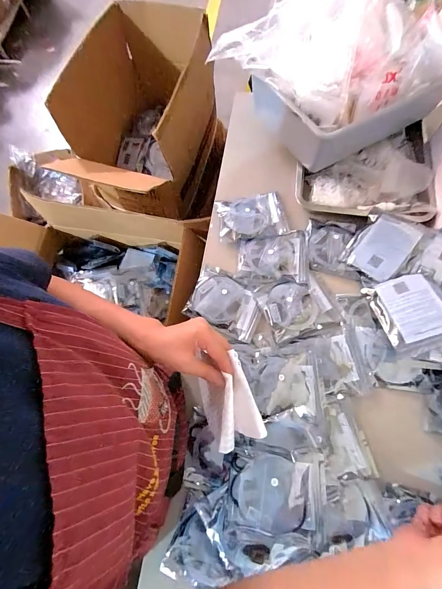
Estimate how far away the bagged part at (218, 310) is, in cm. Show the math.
Edges: (194, 289), (258, 323)
Real span ≈ 14.5 cm
Span in the image = sqrt((258 - 194)^2 + (323 - 289)^2) = 72 px
Focal length ≈ 290 px
Distance from the camera = focal length * real span / span in the image = 290 * 14.5 / 72 = 58.4 cm
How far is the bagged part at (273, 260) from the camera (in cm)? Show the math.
Edges: (238, 256), (306, 256)
Real span ≈ 14.6 cm
Span in the image = 306 - 238 = 68 px
Distance from the camera = focal length * real span / span in the image = 290 * 14.6 / 68 = 62.3 cm
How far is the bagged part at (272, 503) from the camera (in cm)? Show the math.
Edges: (230, 493), (325, 493)
Real span ≈ 14.3 cm
Span in the image = 325 - 230 = 95 px
Distance from the camera = focal length * real span / span in the image = 290 * 14.3 / 95 = 43.7 cm
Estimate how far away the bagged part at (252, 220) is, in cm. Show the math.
Edges: (219, 224), (285, 213)
Real span ≈ 14.9 cm
Span in the image = sqrt((285 - 219)^2 + (224 - 213)^2) = 67 px
Distance from the camera = focal length * real span / span in the image = 290 * 14.9 / 67 = 64.5 cm
